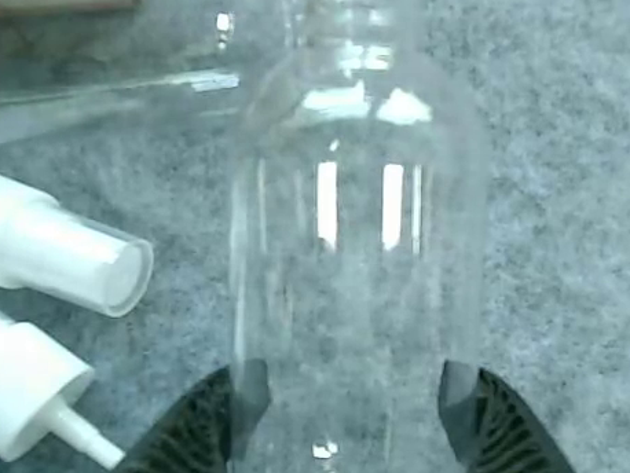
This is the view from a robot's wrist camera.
How much farther the spot at pixel column 62, row 138 is than the loose spray tops near column 15, row 377 from the camera: 3 centimeters.
The spot at pixel column 537, row 370 has a depth from the camera of 14 centimeters.
Going straight from the loose spray tops near column 15, row 377 to the spot at pixel column 103, row 208 covers 4 centimeters.
The distance of the spot at pixel column 616, row 43 from the spot at pixel column 537, row 370 is about 9 centimeters.
Along the camera's viewing axis, the spot at pixel column 168, row 150 is 15 centimeters out.
The spot at pixel column 103, row 208 appears at a camera distance of 15 centimeters.
The distance between the lens and the spot at pixel column 539, row 186 is 15 centimeters.
The range from the camera to the spot at pixel column 61, row 304 is 14 centimeters.
